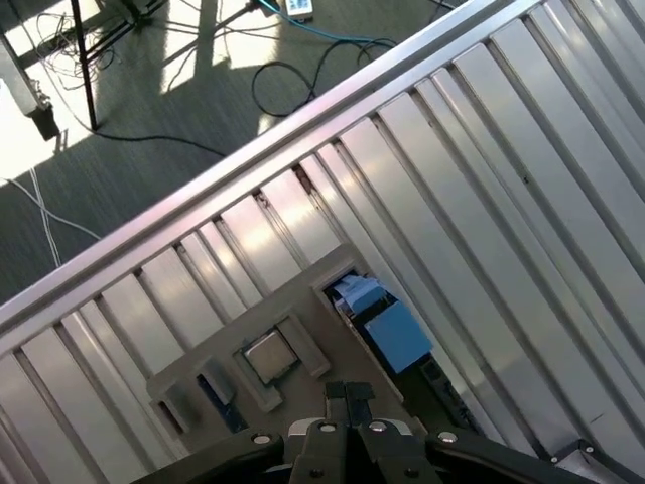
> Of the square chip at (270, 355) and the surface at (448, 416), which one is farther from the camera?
the square chip at (270, 355)
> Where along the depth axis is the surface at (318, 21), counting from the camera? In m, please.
1.20 m
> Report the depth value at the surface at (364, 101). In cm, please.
34 cm
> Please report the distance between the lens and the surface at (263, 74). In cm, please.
119 cm
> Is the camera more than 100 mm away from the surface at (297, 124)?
yes
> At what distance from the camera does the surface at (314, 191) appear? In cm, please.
35 cm
